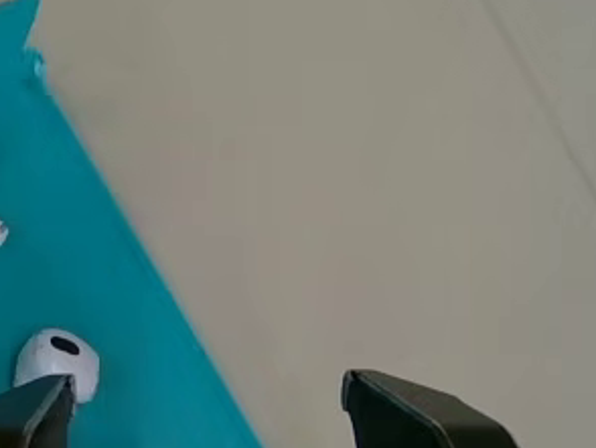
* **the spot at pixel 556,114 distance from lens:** 31 centimeters.
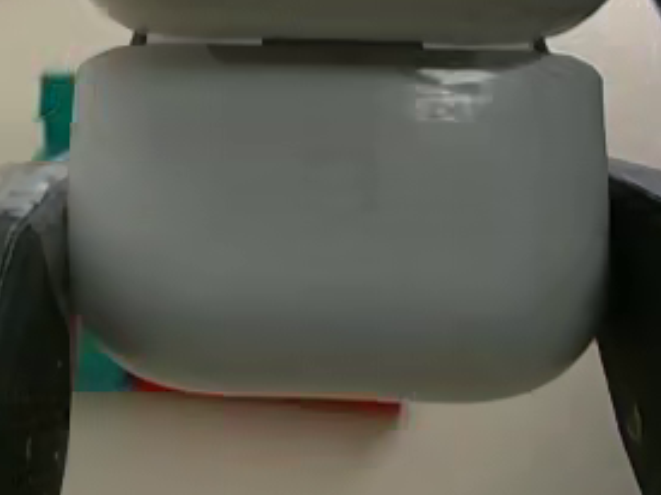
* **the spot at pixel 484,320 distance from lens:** 8 centimeters.
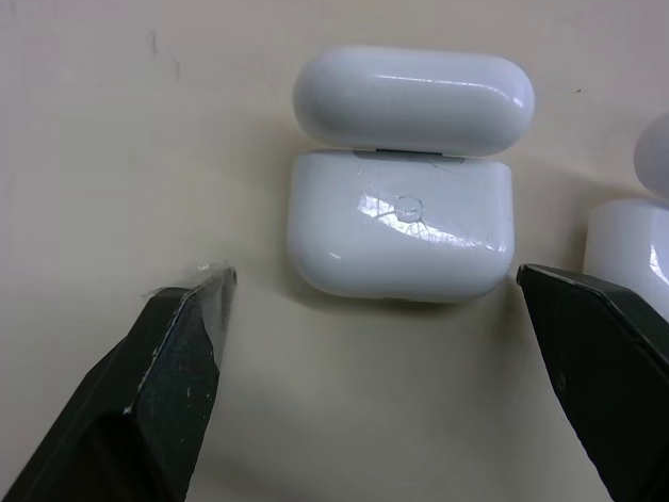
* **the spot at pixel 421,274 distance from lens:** 9 centimeters.
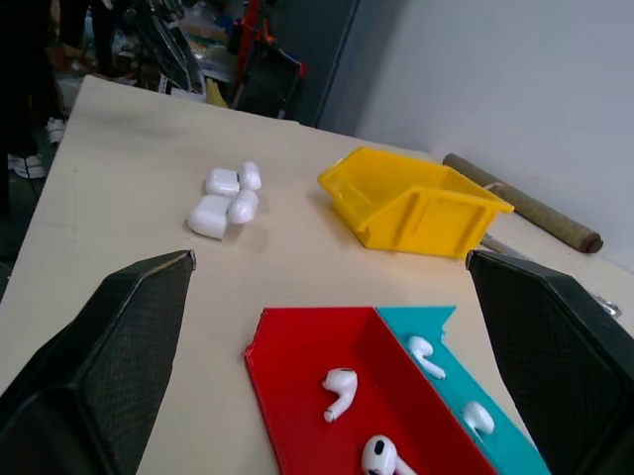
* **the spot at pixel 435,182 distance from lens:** 53 centimeters.
